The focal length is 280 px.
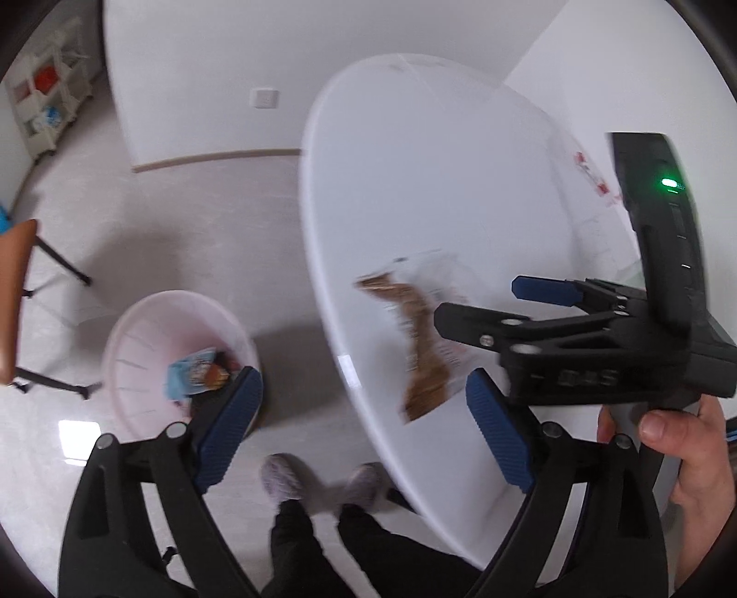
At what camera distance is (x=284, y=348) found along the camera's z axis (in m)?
0.908

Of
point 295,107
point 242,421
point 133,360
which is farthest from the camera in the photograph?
point 295,107

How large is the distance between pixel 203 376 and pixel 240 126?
1.066 meters

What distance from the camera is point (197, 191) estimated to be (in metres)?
1.001

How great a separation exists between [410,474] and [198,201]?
3.987 ft

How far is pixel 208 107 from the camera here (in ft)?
2.685

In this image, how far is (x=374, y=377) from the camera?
0.597 feet

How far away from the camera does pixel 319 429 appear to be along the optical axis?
2.776 feet

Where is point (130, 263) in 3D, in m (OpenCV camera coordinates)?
(-0.893, -0.138, 0.809)

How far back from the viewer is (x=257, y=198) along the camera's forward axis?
1.080 meters

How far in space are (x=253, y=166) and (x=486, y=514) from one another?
138.9 cm

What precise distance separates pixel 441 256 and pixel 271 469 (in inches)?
31.95

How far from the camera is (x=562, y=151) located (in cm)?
54.4

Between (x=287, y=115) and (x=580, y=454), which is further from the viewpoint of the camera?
(x=287, y=115)

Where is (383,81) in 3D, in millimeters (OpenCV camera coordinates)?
(32, -338, 343)

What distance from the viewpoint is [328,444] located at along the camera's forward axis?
0.837 m

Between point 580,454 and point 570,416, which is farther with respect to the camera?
point 570,416

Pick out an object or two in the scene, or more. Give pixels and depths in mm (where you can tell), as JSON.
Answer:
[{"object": "white round table", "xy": [437, 175], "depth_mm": 282}, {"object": "pale pink trash bin", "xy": [180, 354]}]
